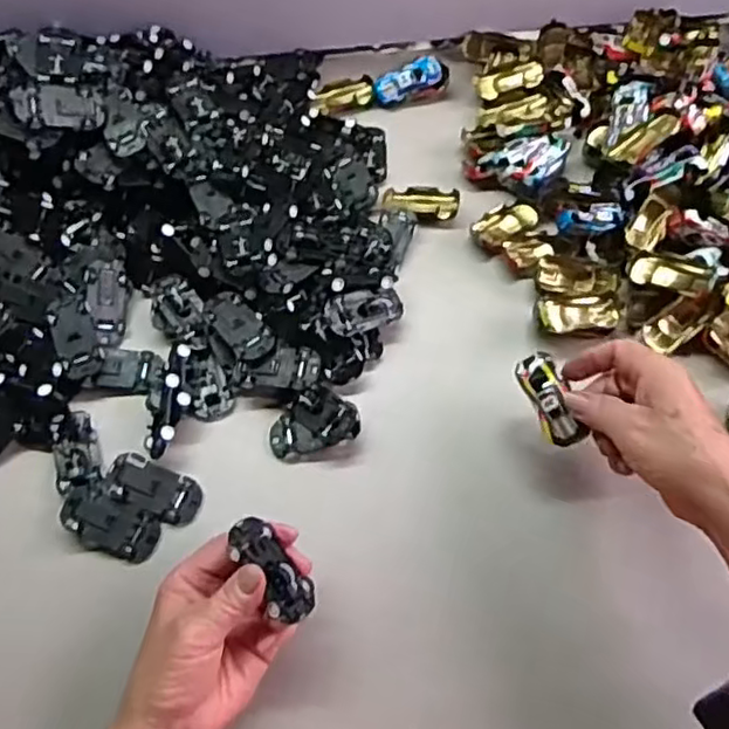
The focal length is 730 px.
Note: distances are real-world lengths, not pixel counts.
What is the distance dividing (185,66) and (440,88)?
0.754 feet

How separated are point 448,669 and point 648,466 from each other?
0.585 feet

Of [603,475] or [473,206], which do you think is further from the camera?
[473,206]

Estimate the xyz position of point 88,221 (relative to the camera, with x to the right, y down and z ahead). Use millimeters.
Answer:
(-221, -114, 578)

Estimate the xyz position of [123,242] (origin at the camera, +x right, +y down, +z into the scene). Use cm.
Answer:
(-18.9, -9.6, 57.0)

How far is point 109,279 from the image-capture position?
0.558 m

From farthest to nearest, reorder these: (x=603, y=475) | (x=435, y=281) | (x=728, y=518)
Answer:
(x=435, y=281) > (x=603, y=475) > (x=728, y=518)

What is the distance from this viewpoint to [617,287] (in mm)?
560

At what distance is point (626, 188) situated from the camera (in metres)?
0.573

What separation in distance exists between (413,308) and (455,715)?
276mm

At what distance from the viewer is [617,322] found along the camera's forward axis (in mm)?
546

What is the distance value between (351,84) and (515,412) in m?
0.339

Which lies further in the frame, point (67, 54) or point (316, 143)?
point (316, 143)

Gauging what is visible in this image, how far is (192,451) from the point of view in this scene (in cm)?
52.3

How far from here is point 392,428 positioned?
0.535m

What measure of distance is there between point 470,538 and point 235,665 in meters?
0.173

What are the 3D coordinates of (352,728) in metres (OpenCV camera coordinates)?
(-0.007, 0.214, 0.451)

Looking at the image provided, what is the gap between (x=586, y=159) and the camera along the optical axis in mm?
624

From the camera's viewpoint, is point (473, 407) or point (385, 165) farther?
point (385, 165)

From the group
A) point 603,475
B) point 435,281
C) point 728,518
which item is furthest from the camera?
point 435,281

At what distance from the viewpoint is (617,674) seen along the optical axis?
1.502ft

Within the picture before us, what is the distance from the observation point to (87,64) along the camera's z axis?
1.821 feet

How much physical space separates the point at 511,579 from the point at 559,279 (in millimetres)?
223
